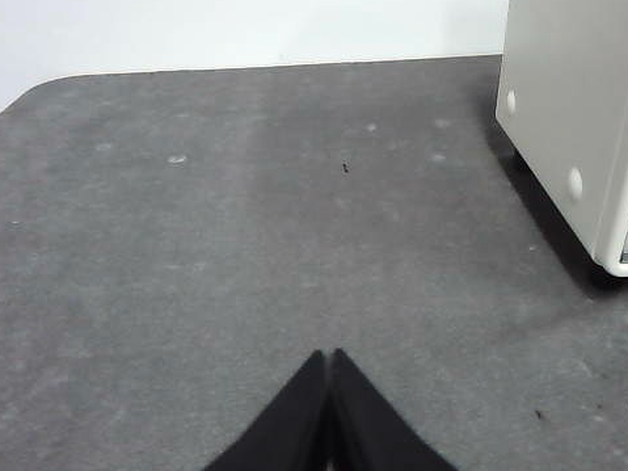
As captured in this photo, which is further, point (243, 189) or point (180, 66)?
point (180, 66)

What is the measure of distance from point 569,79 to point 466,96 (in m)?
0.272

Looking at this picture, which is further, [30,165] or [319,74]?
[319,74]

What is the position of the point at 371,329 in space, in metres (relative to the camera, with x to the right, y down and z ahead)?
(0.030, 0.050, 0.313)

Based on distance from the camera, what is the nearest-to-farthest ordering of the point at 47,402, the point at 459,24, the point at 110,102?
the point at 47,402, the point at 110,102, the point at 459,24

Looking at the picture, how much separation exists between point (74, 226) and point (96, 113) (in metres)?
0.222

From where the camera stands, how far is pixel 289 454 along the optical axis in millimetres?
83

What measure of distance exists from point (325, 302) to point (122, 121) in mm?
342

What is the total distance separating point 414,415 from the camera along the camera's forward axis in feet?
0.872

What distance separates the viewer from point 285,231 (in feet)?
1.307

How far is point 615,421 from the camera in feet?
0.842

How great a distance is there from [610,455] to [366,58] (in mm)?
536

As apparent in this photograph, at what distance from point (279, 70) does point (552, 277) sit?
0.440m

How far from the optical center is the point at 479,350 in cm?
29.6

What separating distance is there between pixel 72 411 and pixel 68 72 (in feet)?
1.686

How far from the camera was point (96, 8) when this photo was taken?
25.52 inches

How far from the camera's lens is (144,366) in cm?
30.0

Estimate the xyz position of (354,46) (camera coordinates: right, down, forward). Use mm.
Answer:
(47, -217, 678)

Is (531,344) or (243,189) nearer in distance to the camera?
(531,344)

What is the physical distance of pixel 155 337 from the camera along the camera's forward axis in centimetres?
31.7

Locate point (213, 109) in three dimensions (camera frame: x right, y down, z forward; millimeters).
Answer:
(-100, -125, 593)

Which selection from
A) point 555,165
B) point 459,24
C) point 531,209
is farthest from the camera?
point 459,24

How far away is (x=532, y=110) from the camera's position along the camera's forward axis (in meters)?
0.380
